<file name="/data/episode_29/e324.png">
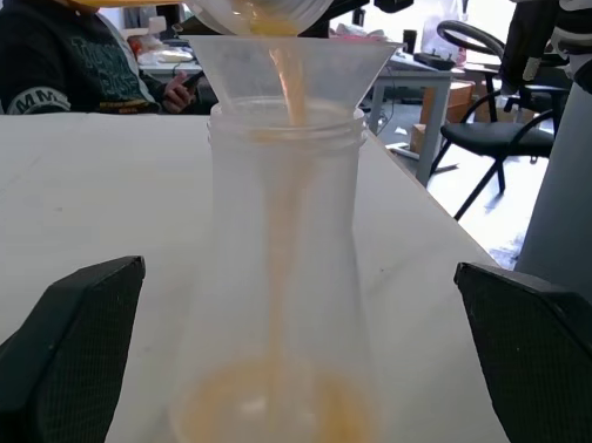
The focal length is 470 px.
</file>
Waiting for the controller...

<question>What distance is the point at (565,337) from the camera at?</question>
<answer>Approximately 68 mm</answer>
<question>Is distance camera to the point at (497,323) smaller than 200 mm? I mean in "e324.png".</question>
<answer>Yes</answer>
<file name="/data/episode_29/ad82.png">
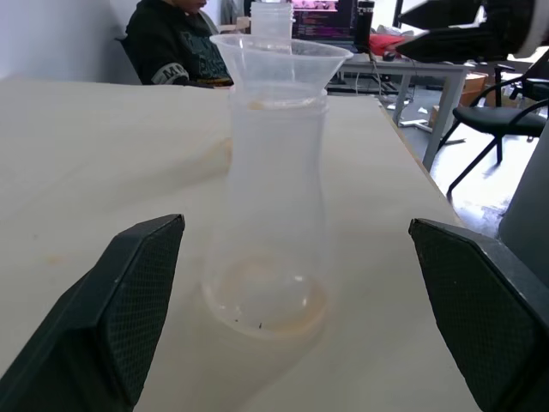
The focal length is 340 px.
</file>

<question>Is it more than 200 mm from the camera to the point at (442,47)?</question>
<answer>Yes</answer>
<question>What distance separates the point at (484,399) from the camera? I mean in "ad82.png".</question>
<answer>Approximately 68 mm</answer>
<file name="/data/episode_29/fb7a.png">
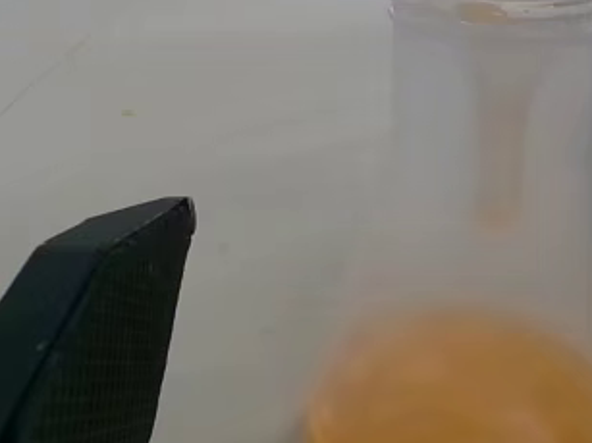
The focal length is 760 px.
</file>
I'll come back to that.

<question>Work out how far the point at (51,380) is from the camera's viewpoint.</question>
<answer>Approximately 65 mm</answer>
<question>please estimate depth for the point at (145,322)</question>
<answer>Approximately 85 mm</answer>
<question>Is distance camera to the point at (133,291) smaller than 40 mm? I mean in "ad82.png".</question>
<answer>No</answer>
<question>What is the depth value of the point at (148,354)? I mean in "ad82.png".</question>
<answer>Approximately 73 mm</answer>
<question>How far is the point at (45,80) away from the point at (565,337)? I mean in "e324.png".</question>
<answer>Approximately 967 mm</answer>
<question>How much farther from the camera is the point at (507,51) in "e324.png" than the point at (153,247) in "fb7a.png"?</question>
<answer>213 mm</answer>
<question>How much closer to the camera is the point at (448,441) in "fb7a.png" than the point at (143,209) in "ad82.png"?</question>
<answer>100 mm</answer>
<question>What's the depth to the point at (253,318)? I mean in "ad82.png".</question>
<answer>Approximately 192 mm</answer>
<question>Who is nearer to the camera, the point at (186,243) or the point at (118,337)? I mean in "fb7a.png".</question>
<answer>The point at (118,337)</answer>
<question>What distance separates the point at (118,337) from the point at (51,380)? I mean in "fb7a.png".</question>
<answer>Approximately 12 mm</answer>
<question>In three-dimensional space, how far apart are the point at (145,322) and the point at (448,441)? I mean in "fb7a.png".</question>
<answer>Approximately 133 mm</answer>
